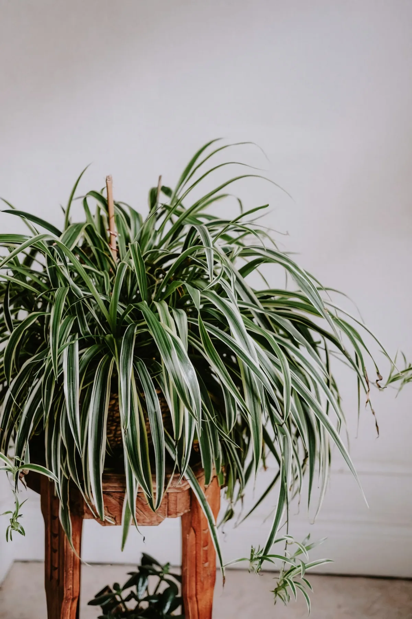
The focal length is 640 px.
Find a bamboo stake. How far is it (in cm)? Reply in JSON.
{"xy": [111, 217], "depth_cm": 105.6}
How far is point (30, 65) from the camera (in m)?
1.346
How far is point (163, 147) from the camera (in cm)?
136.5
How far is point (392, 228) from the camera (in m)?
1.349
